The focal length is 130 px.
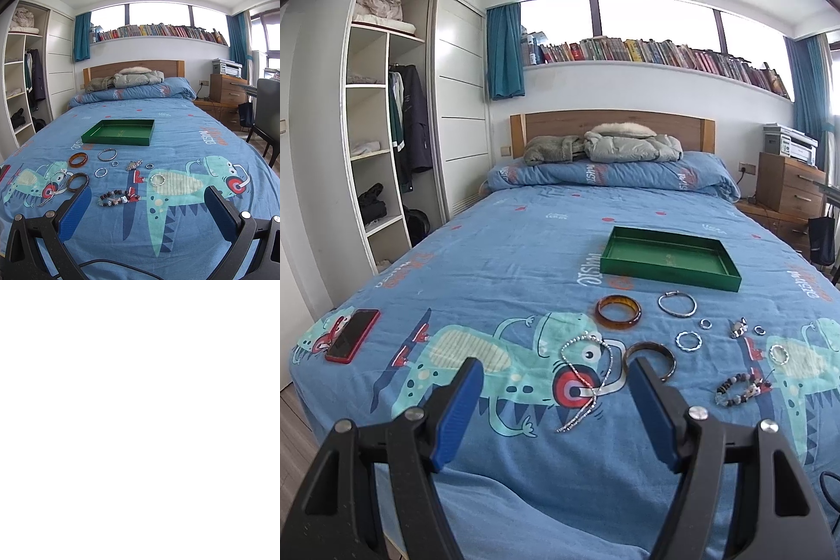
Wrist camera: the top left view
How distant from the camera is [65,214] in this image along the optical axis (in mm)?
63

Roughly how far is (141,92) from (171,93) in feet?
1.14

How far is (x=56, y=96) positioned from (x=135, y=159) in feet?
5.72

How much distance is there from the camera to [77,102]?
1509mm

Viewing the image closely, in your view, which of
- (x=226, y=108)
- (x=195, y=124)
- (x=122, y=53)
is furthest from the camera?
(x=122, y=53)

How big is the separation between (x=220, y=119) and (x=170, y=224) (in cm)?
187.2

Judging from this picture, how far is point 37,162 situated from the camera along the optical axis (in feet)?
1.47

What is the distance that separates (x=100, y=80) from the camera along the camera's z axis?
1531 millimetres

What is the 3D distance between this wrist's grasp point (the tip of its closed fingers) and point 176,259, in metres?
0.19

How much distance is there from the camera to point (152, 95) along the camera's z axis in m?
1.48

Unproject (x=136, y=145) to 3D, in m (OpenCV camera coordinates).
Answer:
(-0.012, 0.023, 0.507)

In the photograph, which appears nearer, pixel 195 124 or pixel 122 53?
pixel 195 124

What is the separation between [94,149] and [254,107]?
6.761 feet

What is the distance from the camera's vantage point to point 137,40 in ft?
5.37

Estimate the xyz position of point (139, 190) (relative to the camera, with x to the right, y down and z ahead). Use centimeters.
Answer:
(-0.3, 12.6, 31.9)

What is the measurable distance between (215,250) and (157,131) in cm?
53.3

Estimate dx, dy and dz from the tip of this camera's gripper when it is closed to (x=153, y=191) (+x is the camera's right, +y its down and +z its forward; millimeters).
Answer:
(23, 84, 185)

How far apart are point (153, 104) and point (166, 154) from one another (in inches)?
33.48

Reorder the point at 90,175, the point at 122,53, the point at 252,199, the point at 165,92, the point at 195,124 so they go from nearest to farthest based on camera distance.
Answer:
1. the point at 252,199
2. the point at 90,175
3. the point at 195,124
4. the point at 165,92
5. the point at 122,53

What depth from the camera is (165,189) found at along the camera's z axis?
313 mm

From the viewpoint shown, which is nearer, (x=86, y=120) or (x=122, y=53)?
(x=86, y=120)

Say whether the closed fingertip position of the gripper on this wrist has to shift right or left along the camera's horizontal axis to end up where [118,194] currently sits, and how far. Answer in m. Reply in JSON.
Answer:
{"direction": "left", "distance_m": 0.063}

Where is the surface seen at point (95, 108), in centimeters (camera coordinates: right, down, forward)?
(-42.7, -30.0, 120.1)

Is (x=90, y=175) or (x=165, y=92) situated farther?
(x=165, y=92)

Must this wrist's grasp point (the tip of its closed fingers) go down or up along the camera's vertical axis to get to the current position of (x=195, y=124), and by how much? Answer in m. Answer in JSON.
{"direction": "up", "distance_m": 0.131}

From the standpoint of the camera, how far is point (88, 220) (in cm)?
24.3

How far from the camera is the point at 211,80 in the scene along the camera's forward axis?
1754 mm
